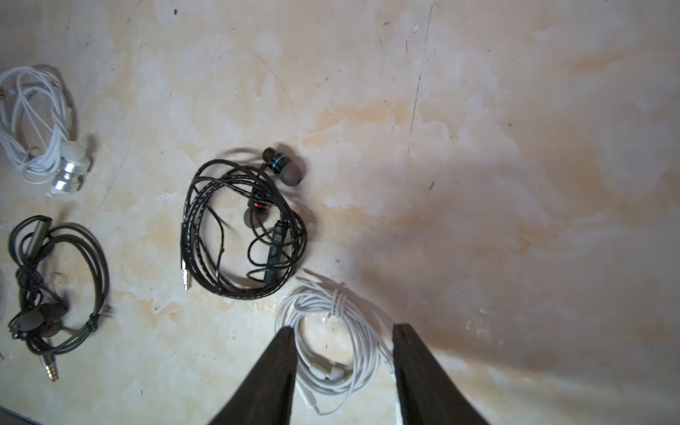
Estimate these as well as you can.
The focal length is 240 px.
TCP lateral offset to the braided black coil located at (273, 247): left: 38 mm
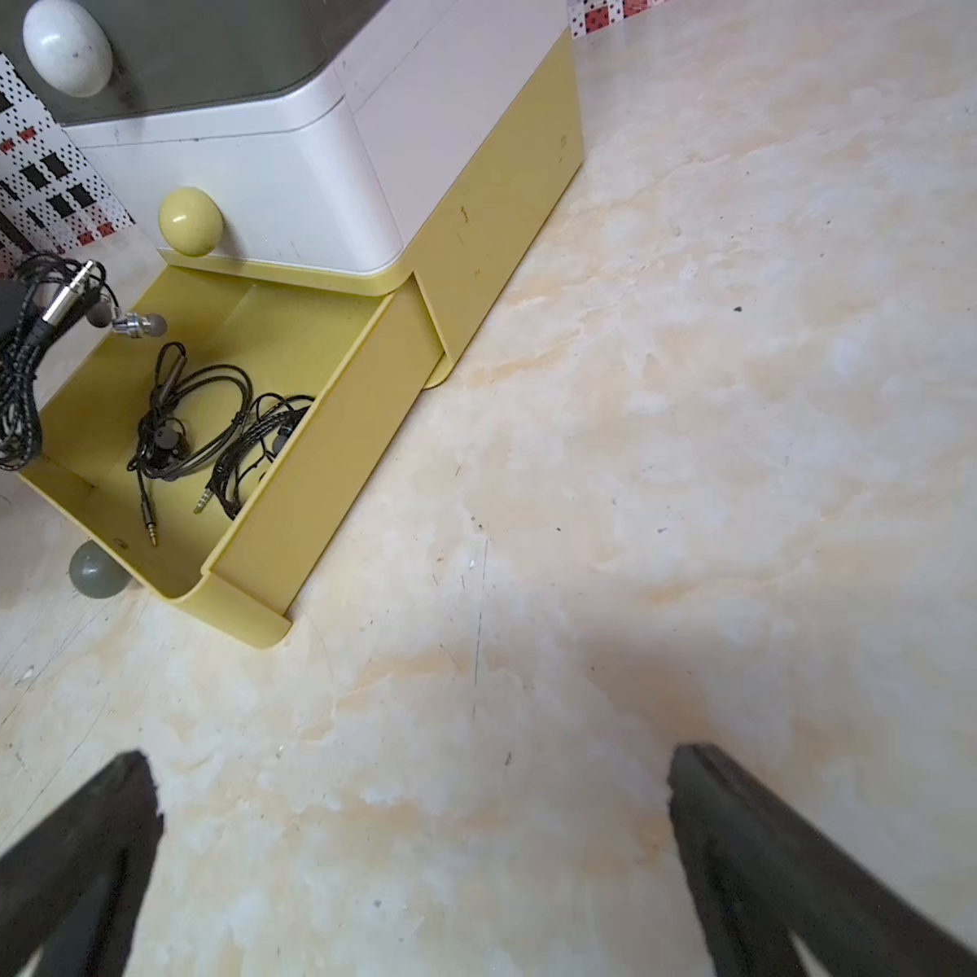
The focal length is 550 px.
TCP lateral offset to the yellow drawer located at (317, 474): left: 44 mm
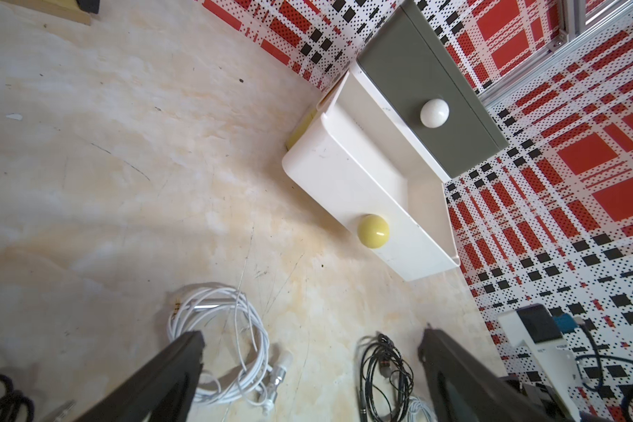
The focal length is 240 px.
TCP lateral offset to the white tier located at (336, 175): right: 21 mm
